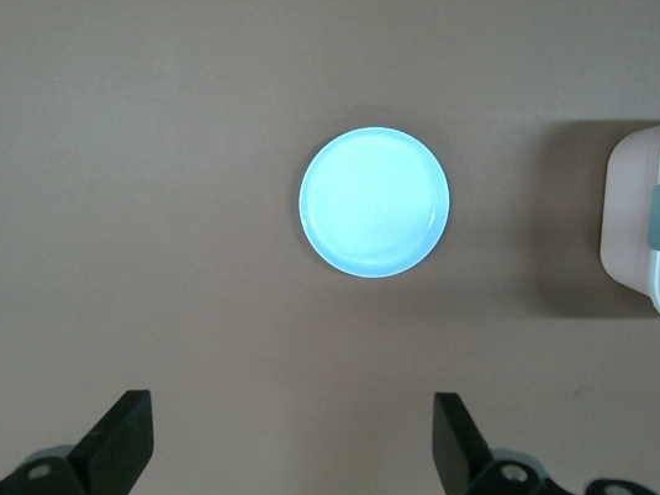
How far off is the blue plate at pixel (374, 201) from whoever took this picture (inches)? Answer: 23.8in.
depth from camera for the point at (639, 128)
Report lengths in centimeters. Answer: 60.8cm.
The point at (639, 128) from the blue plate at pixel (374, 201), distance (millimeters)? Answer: 352mm.
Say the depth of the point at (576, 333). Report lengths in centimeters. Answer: 64.7cm.
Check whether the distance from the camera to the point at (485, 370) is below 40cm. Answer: No.
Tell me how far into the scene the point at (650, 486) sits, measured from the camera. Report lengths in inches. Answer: 27.0in.
